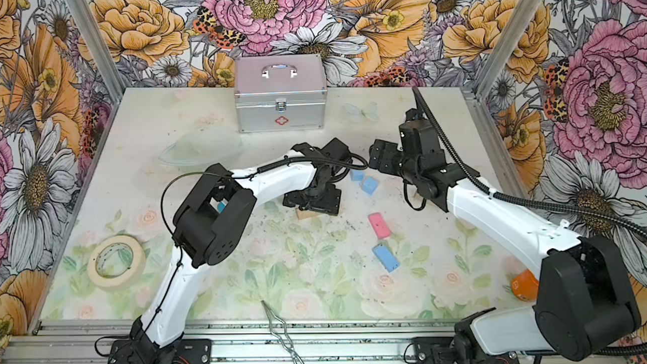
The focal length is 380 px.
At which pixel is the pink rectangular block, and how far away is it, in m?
(383, 231), 0.926 m
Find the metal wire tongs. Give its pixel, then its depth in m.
(276, 322), 0.782 m
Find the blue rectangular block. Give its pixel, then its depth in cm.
(390, 263), 87.7 cm
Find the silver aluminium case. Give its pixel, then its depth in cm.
(278, 94), 102.1 cm
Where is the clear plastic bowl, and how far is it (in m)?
(205, 145), 1.112 m
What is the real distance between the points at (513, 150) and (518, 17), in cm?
38.1
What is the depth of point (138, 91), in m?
1.24
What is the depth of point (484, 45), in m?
1.16
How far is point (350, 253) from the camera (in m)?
0.90
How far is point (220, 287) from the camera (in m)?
0.85
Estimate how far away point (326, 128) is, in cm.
113.6
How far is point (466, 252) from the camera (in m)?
0.90
